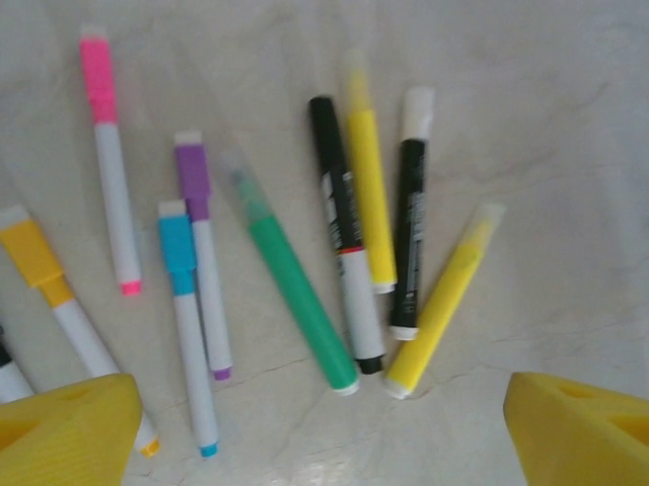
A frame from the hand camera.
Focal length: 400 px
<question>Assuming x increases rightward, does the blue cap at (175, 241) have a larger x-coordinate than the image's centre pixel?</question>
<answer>no</answer>
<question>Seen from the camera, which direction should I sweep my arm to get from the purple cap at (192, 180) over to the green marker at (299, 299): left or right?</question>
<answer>right</answer>
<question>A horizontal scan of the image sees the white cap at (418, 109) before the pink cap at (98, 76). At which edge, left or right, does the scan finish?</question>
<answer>left</answer>
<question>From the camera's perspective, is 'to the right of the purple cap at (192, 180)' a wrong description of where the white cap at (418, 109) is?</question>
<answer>no</answer>
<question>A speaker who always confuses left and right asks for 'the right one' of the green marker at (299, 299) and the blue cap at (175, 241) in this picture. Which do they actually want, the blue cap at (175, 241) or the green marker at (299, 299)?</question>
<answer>the blue cap</answer>
